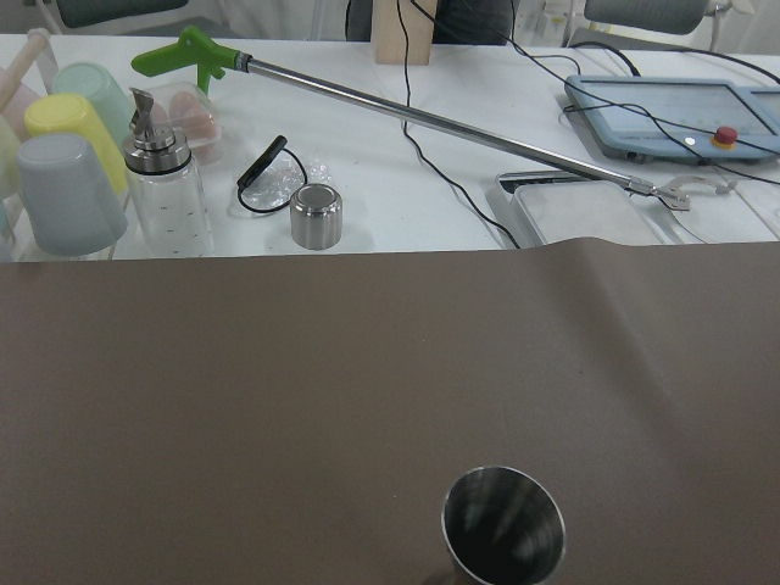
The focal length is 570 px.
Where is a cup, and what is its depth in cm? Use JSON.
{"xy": [71, 204], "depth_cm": 45.6}
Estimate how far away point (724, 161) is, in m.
0.83
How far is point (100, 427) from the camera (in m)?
0.35
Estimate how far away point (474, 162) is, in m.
0.79
